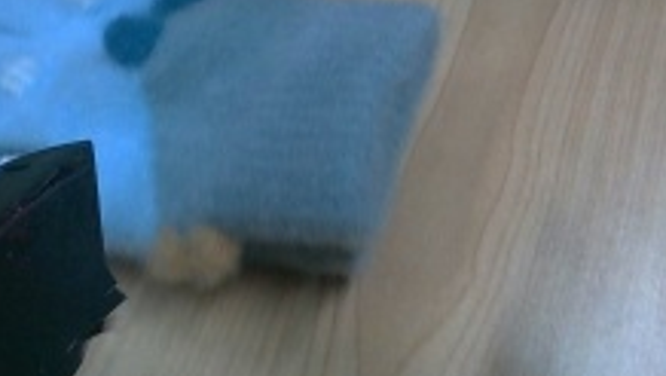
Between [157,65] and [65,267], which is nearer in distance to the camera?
[65,267]

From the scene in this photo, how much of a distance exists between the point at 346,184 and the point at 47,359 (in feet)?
0.177

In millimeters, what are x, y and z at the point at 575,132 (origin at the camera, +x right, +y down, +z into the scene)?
(59, -13, 160)

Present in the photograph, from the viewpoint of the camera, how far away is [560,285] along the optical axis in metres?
0.140

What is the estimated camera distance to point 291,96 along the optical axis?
12.2 cm

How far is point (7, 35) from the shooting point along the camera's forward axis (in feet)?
0.525

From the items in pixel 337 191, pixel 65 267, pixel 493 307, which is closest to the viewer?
pixel 65 267

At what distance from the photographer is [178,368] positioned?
0.437 feet

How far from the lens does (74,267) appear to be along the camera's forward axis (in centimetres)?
8.4

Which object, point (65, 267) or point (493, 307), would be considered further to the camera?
point (493, 307)

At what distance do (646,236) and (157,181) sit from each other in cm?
10.5

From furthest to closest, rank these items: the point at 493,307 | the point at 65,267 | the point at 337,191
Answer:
the point at 493,307, the point at 337,191, the point at 65,267

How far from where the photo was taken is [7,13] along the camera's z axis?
6.30 inches

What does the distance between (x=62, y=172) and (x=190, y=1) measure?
7.3cm

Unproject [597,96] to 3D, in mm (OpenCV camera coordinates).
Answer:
(66, -23, 165)

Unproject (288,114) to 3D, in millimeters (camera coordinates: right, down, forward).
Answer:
(-8, -14, 120)

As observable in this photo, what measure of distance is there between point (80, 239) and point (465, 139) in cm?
10.0

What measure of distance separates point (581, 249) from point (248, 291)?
0.237 ft

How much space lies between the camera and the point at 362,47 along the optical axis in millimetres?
124

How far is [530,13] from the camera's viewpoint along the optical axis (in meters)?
0.180

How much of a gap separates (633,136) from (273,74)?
0.090 meters

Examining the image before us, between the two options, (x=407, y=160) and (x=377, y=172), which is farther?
(x=407, y=160)

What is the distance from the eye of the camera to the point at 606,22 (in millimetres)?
178
